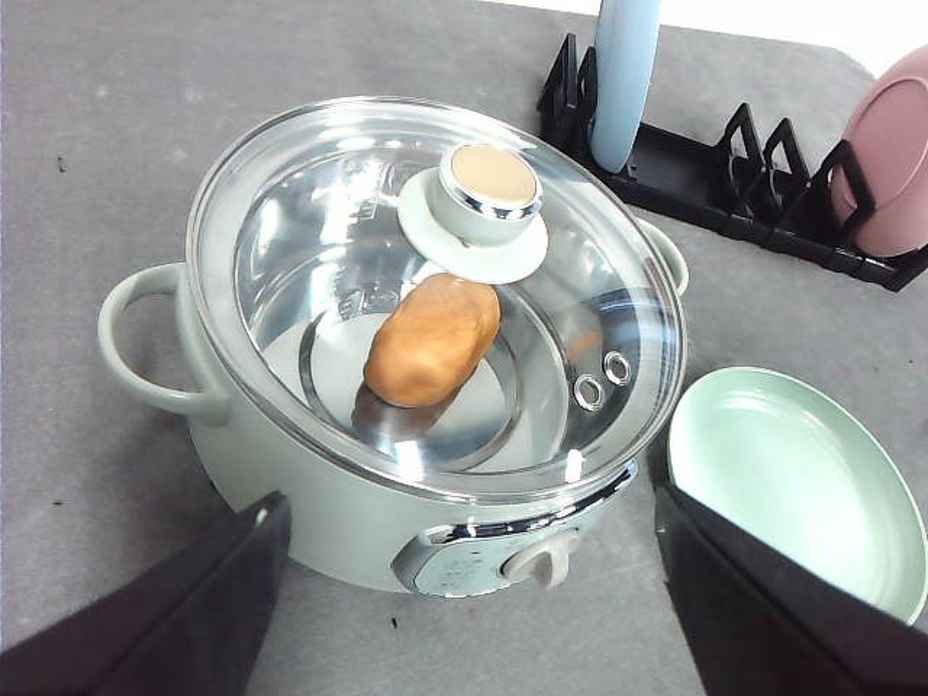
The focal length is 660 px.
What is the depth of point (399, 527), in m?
0.267
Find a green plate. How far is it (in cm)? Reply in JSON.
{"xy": [764, 450], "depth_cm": 50.1}
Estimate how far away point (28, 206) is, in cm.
43.6
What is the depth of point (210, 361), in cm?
26.3
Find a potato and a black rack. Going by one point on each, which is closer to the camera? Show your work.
Potato: at (429, 347), depth ≈ 33.4 cm
Black rack: at (714, 187), depth ≈ 68.1 cm
Comparison: 33.4 < 68.1
Answer: potato
